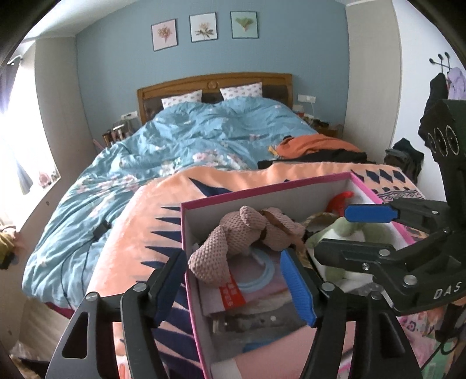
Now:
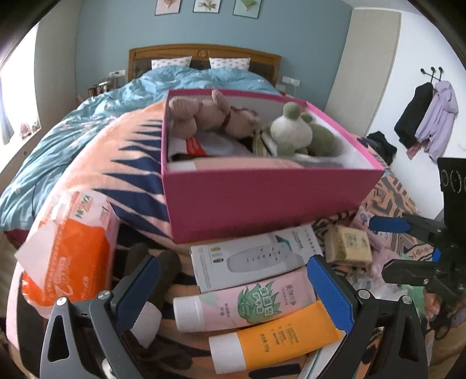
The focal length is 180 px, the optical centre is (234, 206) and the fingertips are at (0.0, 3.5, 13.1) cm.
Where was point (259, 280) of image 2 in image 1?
out of view
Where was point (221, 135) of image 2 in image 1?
[258, 247]
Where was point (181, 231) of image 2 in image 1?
out of view
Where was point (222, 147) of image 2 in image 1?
[262, 274]
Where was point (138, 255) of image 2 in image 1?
out of view
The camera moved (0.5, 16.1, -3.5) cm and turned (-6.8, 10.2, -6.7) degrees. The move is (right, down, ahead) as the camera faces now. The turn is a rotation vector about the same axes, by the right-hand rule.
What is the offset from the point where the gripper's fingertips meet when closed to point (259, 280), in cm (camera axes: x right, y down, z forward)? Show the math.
Match in image 1: out of view, so can't triangulate
Depth: about 16.4 cm
Right of the camera: about 2.4 cm
Down from the camera: about 7.2 cm
Offset = (right, down, depth) - fingertips = (2.4, 7.2, 16.4) - (0.0, 3.5, 13.1) = (2.4, 3.7, 3.3) cm
Would closing now pinch that exact spot? no
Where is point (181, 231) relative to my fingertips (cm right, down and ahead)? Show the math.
Match in image 1: out of view, so can't triangulate
Depth: about 16.7 cm
Right of the camera: about -5.1 cm
Down from the camera: about 2.4 cm
Offset = (right, down, depth) - fingertips = (-5.1, 2.4, 16.7) - (0.0, 3.5, 13.1) = (-5.1, -1.1, 3.6) cm
Would closing now pinch that exact spot? no
